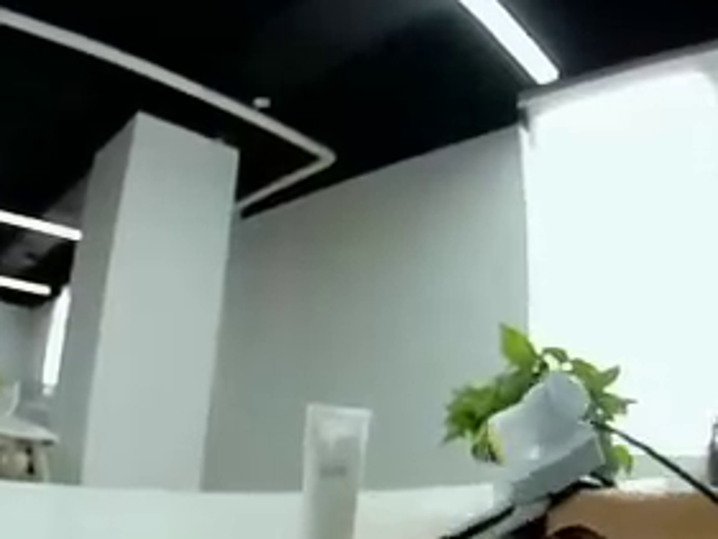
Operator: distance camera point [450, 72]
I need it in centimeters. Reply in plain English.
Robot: Measured from the camera, point [450, 72] is 259.5 cm away.
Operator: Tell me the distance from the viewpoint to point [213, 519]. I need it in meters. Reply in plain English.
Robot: In this image, the depth of point [213, 519] is roughly 0.715 m.
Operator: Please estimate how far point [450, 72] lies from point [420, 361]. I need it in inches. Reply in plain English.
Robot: A straight line from point [450, 72] to point [420, 361] would be 57.5 in long.
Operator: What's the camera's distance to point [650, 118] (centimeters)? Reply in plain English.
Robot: Looking through the camera, point [650, 118] is about 221.9 cm away.
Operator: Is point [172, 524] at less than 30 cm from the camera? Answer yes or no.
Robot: No
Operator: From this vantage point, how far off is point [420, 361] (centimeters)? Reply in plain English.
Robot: Looking through the camera, point [420, 361] is about 271.9 cm away.
